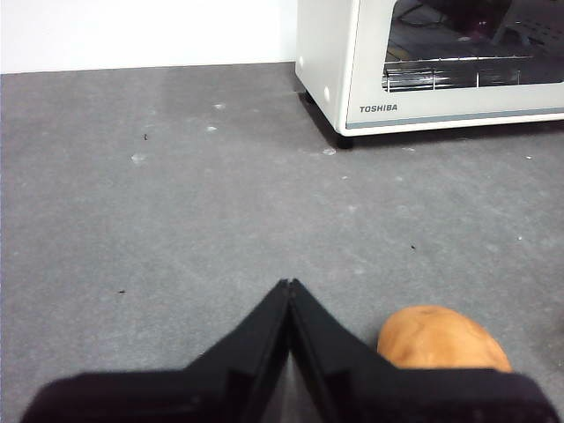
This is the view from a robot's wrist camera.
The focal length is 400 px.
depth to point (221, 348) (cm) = 8.7
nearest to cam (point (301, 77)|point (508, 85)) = point (508, 85)
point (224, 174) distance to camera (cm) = 41.4
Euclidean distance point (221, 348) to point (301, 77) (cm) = 52.0
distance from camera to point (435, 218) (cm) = 35.8
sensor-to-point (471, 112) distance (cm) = 44.2
